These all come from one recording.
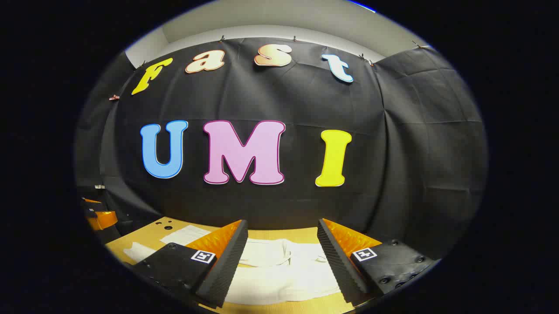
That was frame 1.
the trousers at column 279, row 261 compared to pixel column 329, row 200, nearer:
The trousers at column 279, row 261.
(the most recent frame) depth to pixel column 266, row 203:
60 cm.
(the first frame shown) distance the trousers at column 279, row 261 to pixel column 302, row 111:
70 cm.
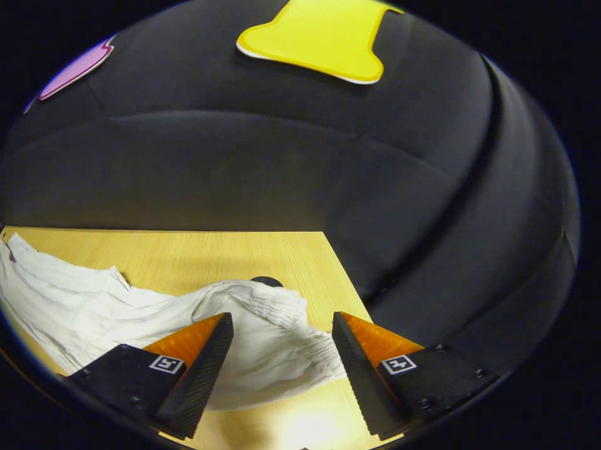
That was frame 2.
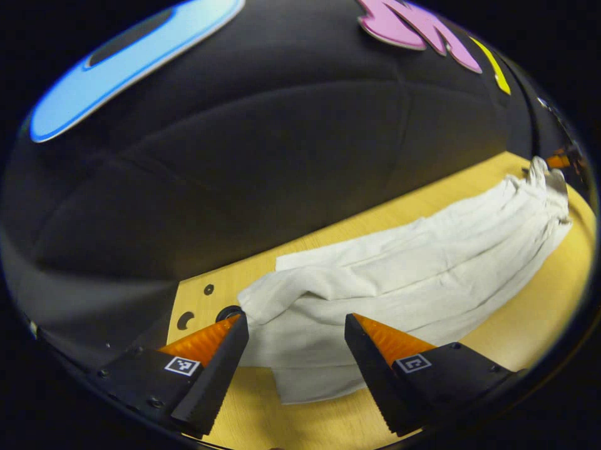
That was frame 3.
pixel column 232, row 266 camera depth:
34 cm.
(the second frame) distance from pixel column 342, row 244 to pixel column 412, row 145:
29 cm.
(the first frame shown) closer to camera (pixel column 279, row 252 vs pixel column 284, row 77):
Pixel column 279, row 252.
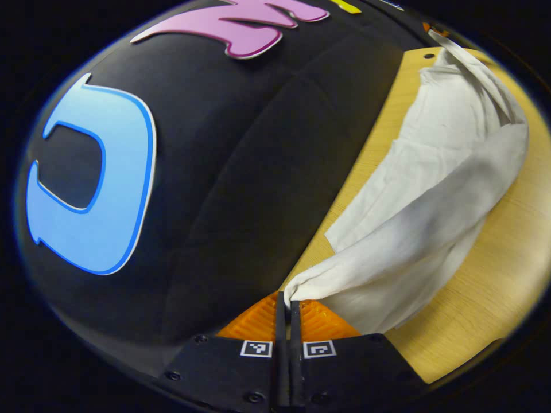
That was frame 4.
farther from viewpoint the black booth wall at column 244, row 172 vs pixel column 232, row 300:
Pixel column 232, row 300.
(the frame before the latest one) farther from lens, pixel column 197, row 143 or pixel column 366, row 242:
Pixel column 366, row 242.
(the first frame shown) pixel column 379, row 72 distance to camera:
66 cm.
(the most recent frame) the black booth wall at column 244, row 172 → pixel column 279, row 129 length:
9 cm.
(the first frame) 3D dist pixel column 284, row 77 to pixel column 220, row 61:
36 cm.
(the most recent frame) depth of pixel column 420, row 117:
24 cm.
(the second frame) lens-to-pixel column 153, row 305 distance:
20 cm.
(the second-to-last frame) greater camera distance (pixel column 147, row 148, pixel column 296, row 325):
Pixel column 296, row 325.
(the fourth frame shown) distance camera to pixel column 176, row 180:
21 cm.
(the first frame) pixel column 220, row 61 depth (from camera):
50 cm.
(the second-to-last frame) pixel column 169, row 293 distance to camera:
33 cm.
